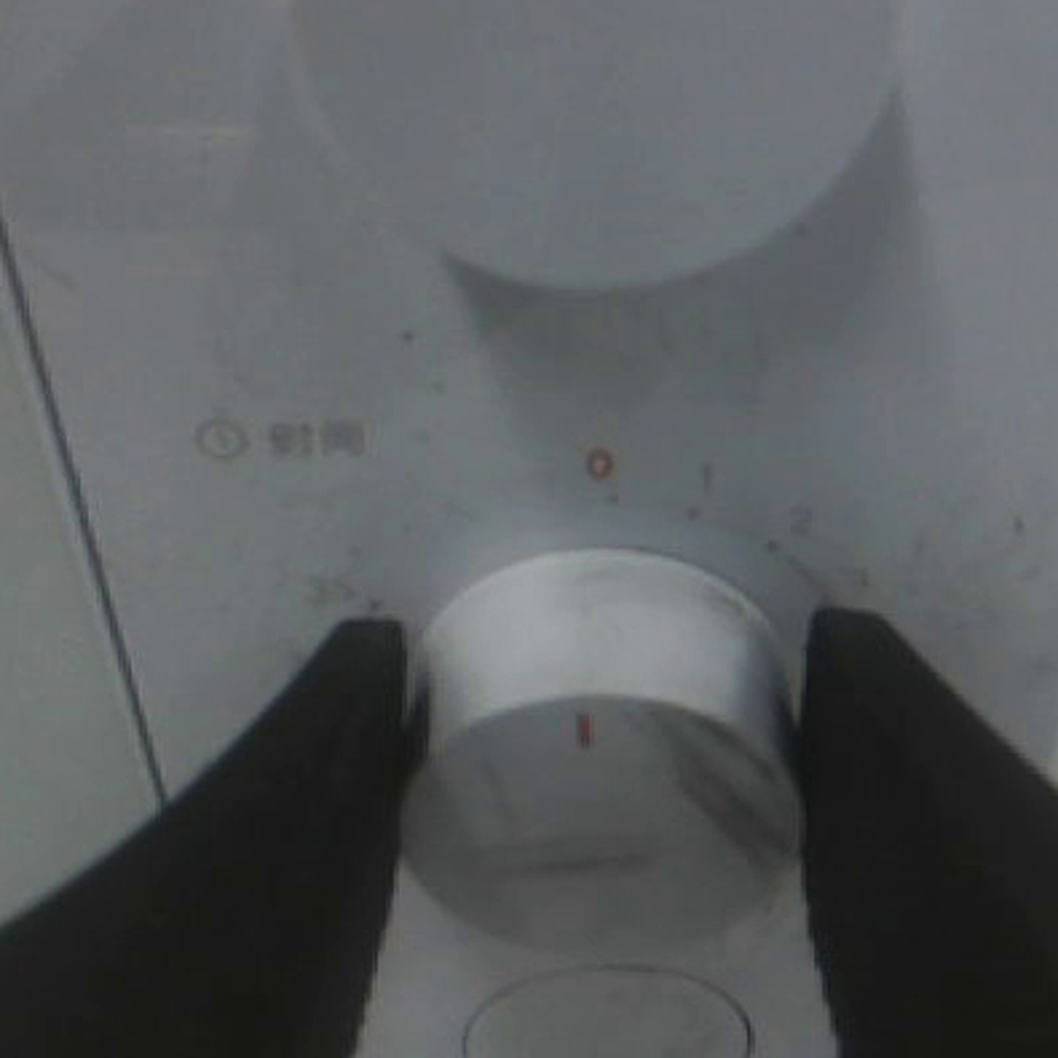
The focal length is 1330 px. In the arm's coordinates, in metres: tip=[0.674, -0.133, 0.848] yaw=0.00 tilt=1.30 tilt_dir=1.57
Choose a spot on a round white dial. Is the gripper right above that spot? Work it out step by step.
Round white dial: at (590, 25)
Going straight down, the gripper lands at: (598, 712)
Gap right in the image ≈ -0.002 m
Gap up in the image ≈ -0.003 m
Image right, in the arm's axes = (cos(yaw), sin(yaw)) = (cos(0.00), sin(0.00)) = (1.000, 0.000)
Image up, in the arm's axes = (-sin(yaw), cos(yaw)) = (0.000, 1.000)
Move = gap right × image right + gap up × image up = -0.002 × (1.000, 0.000) + (-0.003) × (0.000, 1.000) = (-0.002, -0.003) m
Target = tip + move = (0.674, -0.133) + (-0.002, -0.003) = (0.672, -0.136) m
Length of the move = √((-0.002)² + (-0.003)²) = 0.004 m
Lined up (within 0.02 m)? 0.004 < 0.02, so yes
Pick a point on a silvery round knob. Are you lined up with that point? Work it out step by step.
Silvery round knob: at (590, 753)
Going straight down, the gripper lands at: (598, 712)
Gap right in the image ≈ -0.001 m
Gap up in the image ≈ -0.006 m
Image right, in the arm's axes = (cos(yaw), sin(yaw)) = (cos(0.00), sin(0.00)) = (1.000, 0.000)
Image up, in the arm's axes = (-sin(yaw), cos(yaw)) = (0.000, 1.000)
Move = gap right × image right + gap up × image up = -0.001 × (1.000, 0.000) + (-0.006) × (0.000, 1.000) = (-0.001, -0.006) m
Target = tip + move = (0.674, -0.133) + (-0.001, -0.006) = (0.673, -0.139) m
Length of the move = √((-0.001)² + (-0.006)²) = 0.006 m
Lined up (within 0.02 m)? 0.006 < 0.02, so yes
